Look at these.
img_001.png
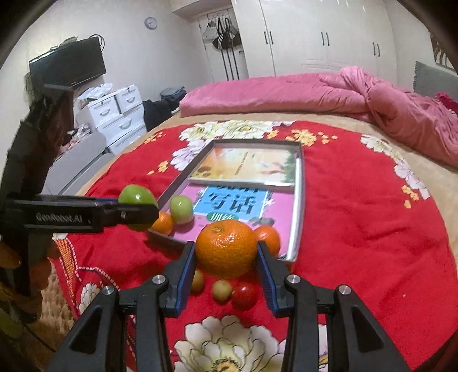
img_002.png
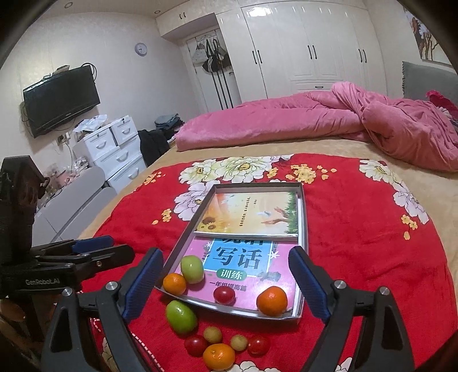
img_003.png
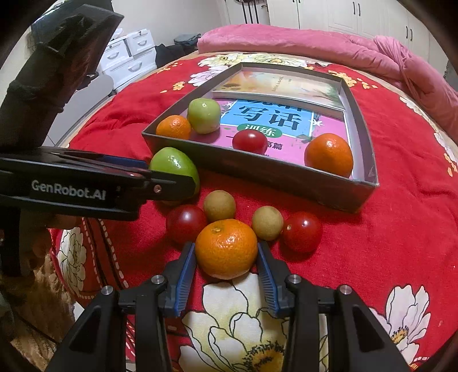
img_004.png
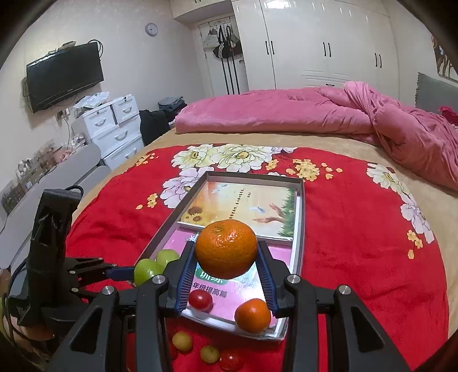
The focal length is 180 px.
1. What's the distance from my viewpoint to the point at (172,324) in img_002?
About 194mm
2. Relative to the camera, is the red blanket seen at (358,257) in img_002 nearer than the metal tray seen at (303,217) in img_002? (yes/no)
Yes
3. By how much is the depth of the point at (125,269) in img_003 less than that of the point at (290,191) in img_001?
167mm
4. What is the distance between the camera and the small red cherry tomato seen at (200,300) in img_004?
About 186mm
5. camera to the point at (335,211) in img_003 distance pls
About 120mm
